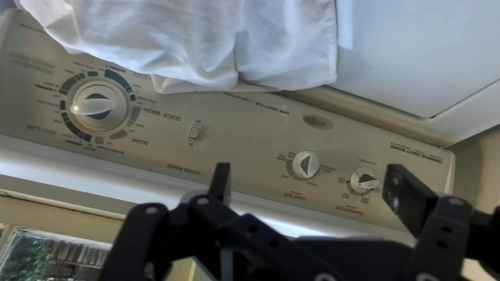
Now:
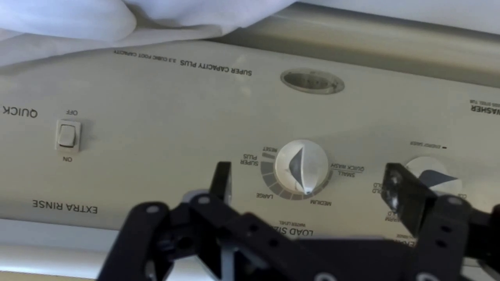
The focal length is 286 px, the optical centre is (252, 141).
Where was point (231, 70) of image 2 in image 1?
[279, 110]
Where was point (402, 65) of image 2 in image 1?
[362, 117]
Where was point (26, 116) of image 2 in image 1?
[174, 120]
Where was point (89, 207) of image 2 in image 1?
[195, 171]
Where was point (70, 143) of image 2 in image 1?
[195, 137]
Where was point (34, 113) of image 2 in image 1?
[179, 118]
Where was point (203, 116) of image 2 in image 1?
[262, 132]
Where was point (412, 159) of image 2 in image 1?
[359, 167]
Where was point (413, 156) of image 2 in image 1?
[359, 166]
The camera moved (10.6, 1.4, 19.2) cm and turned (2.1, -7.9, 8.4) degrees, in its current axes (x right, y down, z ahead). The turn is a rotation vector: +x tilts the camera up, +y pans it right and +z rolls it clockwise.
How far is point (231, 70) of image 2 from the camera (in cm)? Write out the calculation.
Match in image 1: (279, 110)
Lens distortion: small
Without the rotation = (279, 110) rotated by (-2.1, 7.9, -8.4) degrees = (315, 113)
Disparity in x = 315 - 231 = 84 px
Pixels from centre = 315 - 252 = 63 px
Depth = (focal length * move right - pixels from centre * move ahead) / disparity = (286 * 10.6 - 63 * 19.2) / 84 = (3031.6 - 1209.6) / 84 = 1822 / 84 = 21.7 cm
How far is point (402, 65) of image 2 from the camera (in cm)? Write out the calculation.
Match in image 1: (362, 117)
Lens distortion: small
Without the rotation = (362, 117) rotated by (-2.1, 7.9, -8.4) degrees = (405, 107)
Disparity in y = 107 - 65 = 42 px
Pixels from centre = 107 - 141 = -34 px
Depth = (focal length * move down - pixels from centre * move ahead) / disparity = (286 * 1.4 - (-34) * 19.2) / 42 = (400.4 - (-652.8)) / 42 = 1053.2 / 42 = 25.1 cm
